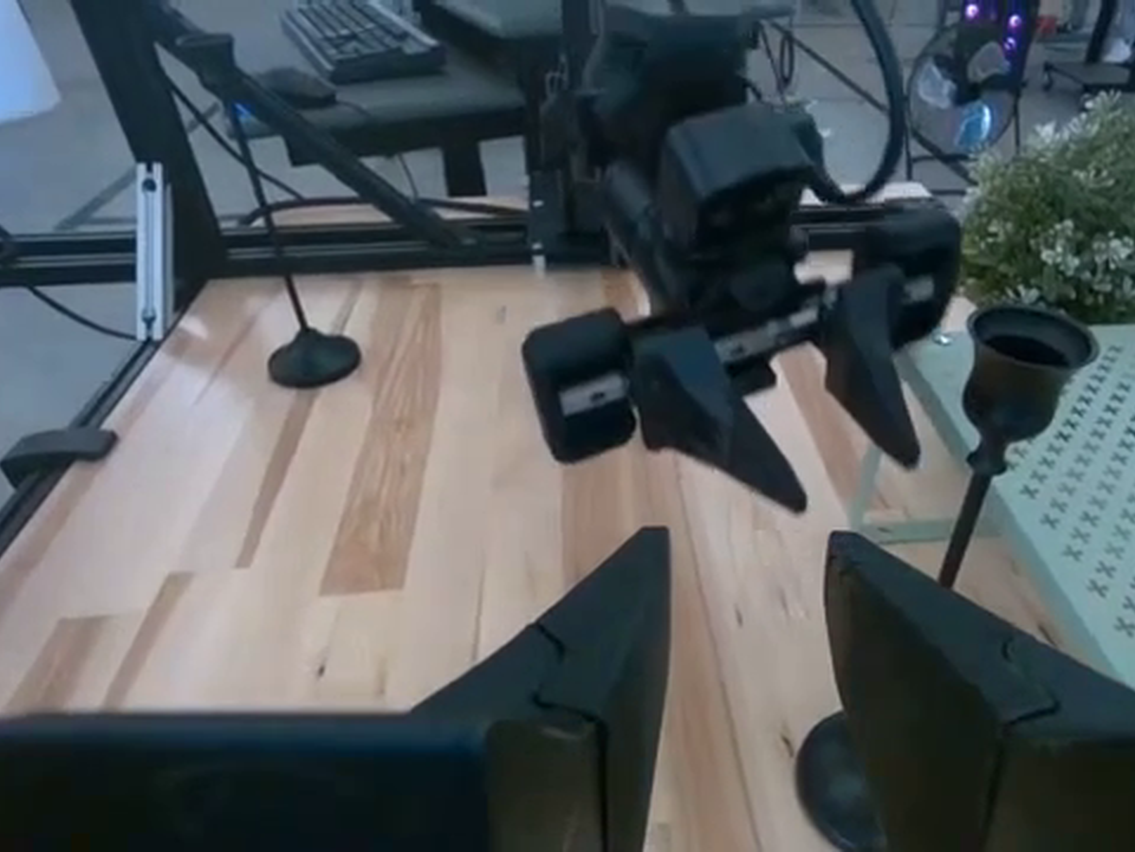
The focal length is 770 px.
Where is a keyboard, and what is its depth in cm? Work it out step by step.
Position in the image: (358, 39)
Endpoints: (294, 42), (438, 42)
Apparent size = 438 - 294 = 144 px
Actual size ≈ 19.4 cm
Depth = focal length * actual size / apparent size = 770 * 19.4 / 144 = 103.7 cm
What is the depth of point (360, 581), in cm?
41.9
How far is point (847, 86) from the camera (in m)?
3.878
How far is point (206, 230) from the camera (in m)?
0.672
